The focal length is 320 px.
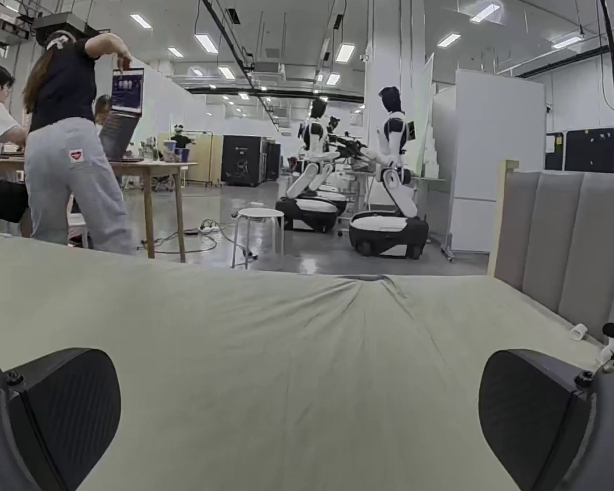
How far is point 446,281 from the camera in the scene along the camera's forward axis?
0.903 metres

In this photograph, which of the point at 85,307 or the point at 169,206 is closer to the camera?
the point at 85,307

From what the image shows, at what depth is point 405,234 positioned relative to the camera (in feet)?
8.800

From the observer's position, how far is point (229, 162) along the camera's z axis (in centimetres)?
726.6

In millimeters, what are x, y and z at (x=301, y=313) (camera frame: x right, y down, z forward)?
(-13, 147, 691)

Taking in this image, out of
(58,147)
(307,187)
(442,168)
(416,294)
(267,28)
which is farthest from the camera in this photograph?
(267,28)

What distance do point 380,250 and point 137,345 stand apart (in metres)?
2.445

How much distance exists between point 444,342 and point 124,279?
2.448ft

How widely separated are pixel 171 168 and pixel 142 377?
1.675 metres

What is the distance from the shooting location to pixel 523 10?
4.904 meters

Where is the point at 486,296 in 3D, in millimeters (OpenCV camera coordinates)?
(476, 150, 779)

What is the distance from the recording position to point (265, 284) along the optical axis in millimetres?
837

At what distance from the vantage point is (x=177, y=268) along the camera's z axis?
2.878 ft

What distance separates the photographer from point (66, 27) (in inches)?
158.25

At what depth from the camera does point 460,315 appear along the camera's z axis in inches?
27.00

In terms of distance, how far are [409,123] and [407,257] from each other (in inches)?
46.40

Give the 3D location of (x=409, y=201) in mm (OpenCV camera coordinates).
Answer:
(923, -380, 2808)

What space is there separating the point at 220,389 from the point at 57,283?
53.2 cm

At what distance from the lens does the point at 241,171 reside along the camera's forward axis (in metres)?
7.310

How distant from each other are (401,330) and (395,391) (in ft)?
0.649

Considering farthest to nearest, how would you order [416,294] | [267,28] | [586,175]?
[267,28] → [416,294] → [586,175]

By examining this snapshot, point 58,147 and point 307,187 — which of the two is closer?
point 58,147

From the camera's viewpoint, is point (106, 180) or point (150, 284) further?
point (106, 180)
